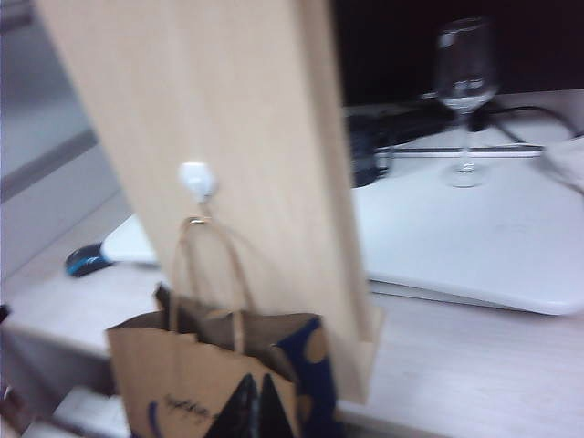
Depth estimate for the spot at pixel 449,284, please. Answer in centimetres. 47.5
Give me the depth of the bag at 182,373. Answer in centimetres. 39.5
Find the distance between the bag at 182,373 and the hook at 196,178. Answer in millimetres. 191
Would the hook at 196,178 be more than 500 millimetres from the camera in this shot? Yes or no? no
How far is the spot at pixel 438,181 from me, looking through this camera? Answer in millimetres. 651
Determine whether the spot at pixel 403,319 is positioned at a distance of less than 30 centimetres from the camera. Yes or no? no
